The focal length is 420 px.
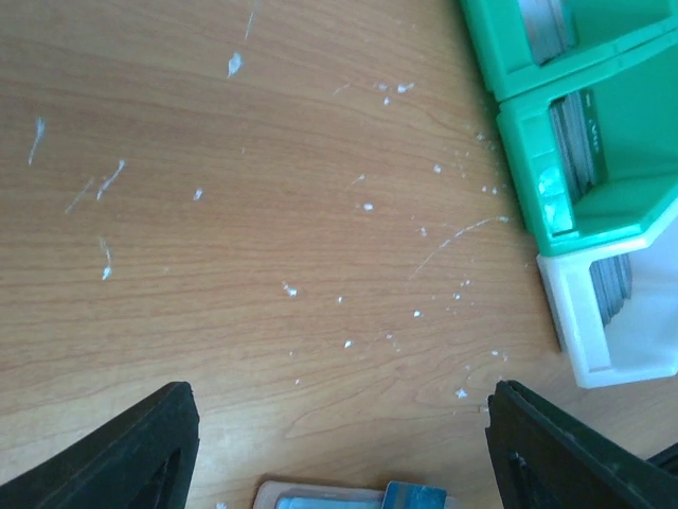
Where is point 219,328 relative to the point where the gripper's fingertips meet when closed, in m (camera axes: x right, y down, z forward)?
(-0.059, 0.001, 0.112)

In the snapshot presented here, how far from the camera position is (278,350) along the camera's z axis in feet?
0.73

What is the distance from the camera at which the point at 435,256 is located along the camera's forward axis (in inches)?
11.38

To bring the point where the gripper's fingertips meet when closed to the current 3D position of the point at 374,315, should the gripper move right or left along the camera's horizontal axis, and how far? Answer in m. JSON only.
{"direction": "right", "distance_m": 0.023}

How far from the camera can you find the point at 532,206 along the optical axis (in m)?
0.31

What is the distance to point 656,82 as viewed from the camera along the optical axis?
13.78 inches

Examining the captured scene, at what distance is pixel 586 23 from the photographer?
36.7cm

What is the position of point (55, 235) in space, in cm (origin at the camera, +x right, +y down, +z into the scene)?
(-11.6, -0.8, 17.0)

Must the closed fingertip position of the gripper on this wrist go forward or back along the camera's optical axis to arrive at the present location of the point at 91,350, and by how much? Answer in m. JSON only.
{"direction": "forward", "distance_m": 0.081}

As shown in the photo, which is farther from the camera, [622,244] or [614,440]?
[614,440]

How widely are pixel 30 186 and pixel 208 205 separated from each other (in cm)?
7.2

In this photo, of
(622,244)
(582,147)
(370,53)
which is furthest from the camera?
(582,147)

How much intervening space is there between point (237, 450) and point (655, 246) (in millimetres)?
427

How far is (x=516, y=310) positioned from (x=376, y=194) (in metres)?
0.17

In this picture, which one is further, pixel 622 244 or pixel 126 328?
pixel 622 244

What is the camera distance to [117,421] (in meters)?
0.07

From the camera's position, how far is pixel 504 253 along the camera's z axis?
331 mm

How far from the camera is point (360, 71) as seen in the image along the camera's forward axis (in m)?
0.26

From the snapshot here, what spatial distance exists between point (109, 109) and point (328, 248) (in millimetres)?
128

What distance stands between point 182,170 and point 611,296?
0.39 metres

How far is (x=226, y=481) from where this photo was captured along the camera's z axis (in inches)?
8.14

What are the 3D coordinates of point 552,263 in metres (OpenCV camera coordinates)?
(0.165, 0.006, 0.314)

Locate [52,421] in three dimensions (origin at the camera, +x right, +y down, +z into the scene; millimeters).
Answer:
(-116, 68, 168)

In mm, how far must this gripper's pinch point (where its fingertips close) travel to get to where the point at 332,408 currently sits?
156

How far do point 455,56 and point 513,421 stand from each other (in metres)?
0.29

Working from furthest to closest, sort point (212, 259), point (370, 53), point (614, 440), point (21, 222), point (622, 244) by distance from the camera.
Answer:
point (614, 440) → point (622, 244) → point (370, 53) → point (212, 259) → point (21, 222)

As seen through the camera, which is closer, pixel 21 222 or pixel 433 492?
pixel 21 222
